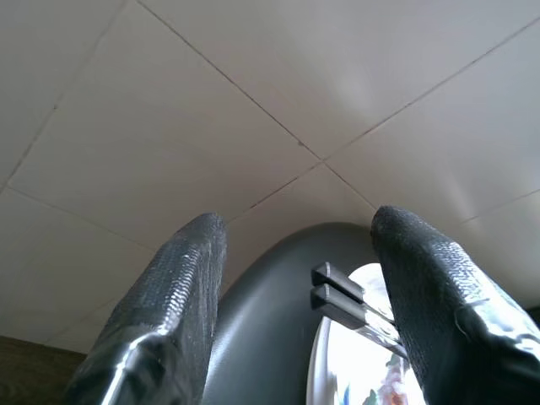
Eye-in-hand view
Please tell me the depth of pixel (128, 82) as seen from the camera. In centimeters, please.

23.0 cm.

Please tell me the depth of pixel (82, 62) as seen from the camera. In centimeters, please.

21.7 cm.

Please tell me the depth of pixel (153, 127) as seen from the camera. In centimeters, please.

26.1 cm.

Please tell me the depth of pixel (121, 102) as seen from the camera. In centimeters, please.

24.1 cm.

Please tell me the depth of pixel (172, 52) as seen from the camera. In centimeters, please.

21.7 cm.

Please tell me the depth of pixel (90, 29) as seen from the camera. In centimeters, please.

20.2 cm.

